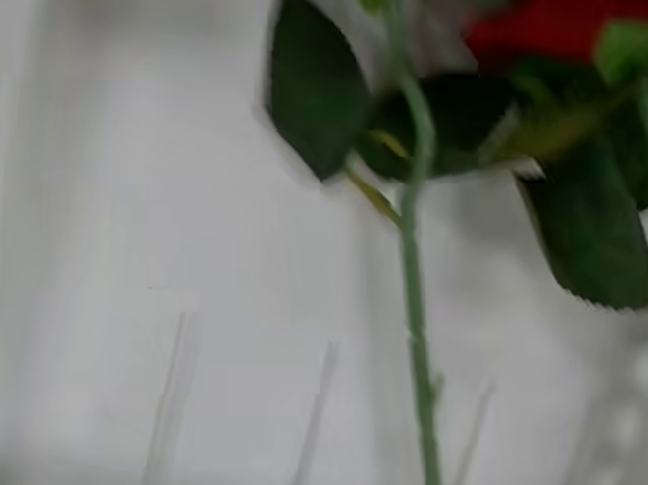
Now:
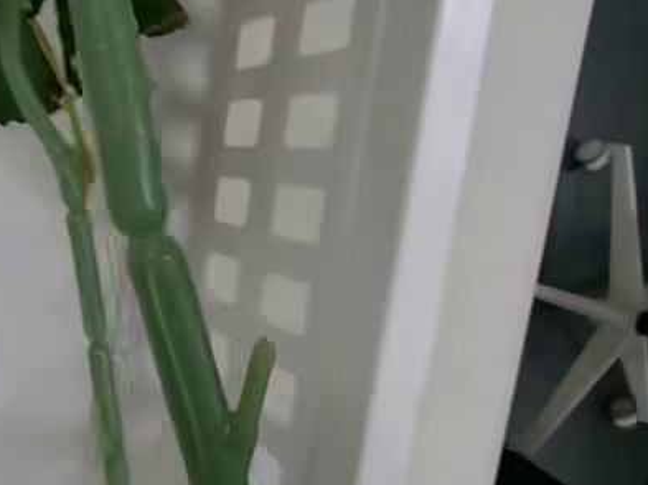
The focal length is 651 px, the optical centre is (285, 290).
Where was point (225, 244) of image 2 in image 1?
out of view
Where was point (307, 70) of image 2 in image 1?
out of view
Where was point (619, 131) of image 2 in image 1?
out of view
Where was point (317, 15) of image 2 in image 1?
out of view
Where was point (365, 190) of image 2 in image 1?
out of view
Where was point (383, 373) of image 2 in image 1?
out of view
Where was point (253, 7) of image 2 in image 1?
out of view
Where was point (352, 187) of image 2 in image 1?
out of view
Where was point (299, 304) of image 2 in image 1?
out of view
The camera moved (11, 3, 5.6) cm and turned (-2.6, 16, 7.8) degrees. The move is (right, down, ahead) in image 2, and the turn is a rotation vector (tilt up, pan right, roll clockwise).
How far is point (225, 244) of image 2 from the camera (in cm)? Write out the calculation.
Same point in image 1: out of view, so can't triangulate
Depth ≈ 21.1 cm
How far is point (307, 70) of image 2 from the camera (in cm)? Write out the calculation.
Same point in image 1: out of view, so can't triangulate
Depth ≈ 17.7 cm
